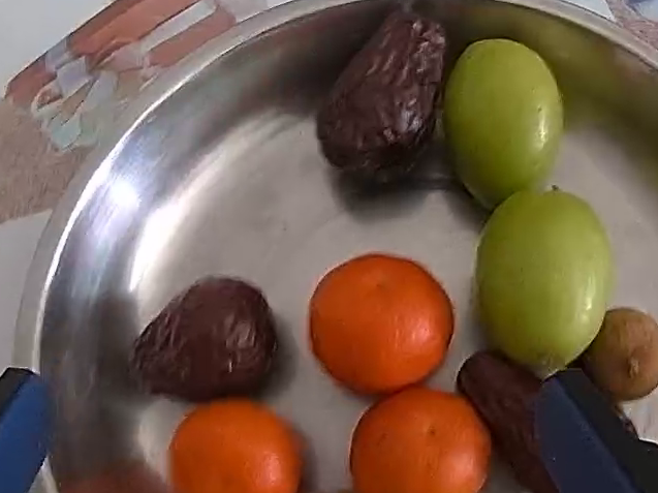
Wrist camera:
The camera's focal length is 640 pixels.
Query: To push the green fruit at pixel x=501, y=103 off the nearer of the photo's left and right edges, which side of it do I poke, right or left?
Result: left
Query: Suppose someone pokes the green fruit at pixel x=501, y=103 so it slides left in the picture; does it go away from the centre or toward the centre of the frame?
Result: toward the centre
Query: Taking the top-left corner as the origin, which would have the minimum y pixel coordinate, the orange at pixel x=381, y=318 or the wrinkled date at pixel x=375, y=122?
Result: the wrinkled date
